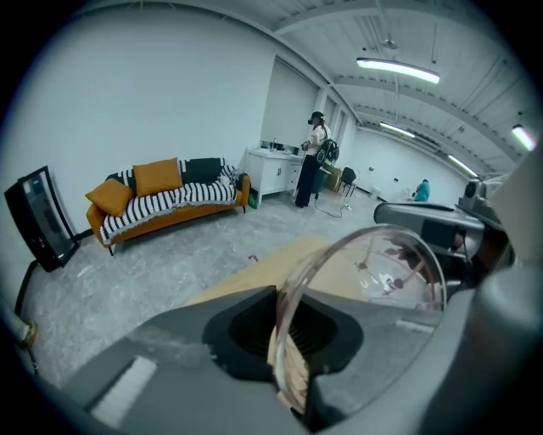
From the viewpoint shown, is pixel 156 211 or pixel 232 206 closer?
pixel 156 211

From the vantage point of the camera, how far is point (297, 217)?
188.2cm

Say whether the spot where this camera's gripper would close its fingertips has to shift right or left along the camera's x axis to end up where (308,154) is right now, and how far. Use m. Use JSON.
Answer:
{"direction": "right", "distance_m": 0.512}

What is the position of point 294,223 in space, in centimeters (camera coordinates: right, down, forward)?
(29.1, 4.0, 174.3)

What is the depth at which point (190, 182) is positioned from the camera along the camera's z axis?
1.43m

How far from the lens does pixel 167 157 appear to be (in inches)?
46.90

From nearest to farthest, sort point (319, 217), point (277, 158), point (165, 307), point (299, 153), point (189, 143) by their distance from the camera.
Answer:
1. point (165, 307)
2. point (189, 143)
3. point (277, 158)
4. point (319, 217)
5. point (299, 153)

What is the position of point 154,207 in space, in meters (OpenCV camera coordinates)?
(-1.059, -0.118, 0.903)

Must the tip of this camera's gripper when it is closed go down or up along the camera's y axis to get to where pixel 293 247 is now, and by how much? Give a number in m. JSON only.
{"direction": "down", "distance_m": 0.101}

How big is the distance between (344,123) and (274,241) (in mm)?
4347

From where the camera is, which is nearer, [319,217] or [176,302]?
[176,302]

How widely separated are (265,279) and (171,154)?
172.8cm

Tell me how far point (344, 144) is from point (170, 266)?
519.7cm

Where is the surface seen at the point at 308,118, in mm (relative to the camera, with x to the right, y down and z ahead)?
(784, -2312, 2397)

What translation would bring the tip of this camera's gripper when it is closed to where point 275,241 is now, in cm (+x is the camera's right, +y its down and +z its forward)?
(1.1, 17.3, 127.8)

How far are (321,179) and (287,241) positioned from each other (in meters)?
1.78

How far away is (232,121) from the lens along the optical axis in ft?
4.80

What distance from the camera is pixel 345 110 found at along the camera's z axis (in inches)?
108.94

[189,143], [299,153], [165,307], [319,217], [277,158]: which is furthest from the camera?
[299,153]

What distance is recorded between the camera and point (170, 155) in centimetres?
120.9

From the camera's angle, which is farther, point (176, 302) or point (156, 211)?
point (156, 211)

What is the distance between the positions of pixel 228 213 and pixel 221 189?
0.39 metres

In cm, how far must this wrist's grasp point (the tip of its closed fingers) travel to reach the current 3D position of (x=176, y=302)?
102.6

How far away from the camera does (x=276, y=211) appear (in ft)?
6.35

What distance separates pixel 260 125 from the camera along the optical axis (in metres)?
1.74

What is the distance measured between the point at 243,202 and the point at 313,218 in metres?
1.10

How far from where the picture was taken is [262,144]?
2142 mm
